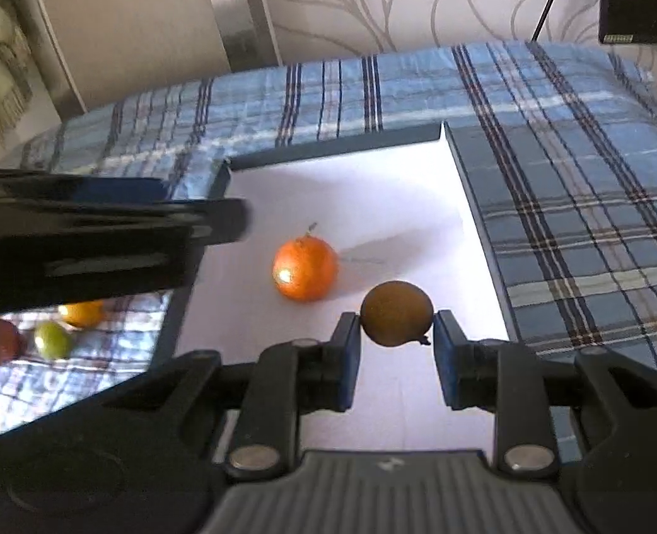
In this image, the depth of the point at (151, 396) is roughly 0.080 metres.
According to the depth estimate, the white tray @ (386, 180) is 0.342 metres from the camera.
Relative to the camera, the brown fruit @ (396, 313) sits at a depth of 0.143 metres.
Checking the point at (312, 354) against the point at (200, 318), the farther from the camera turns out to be the point at (200, 318).
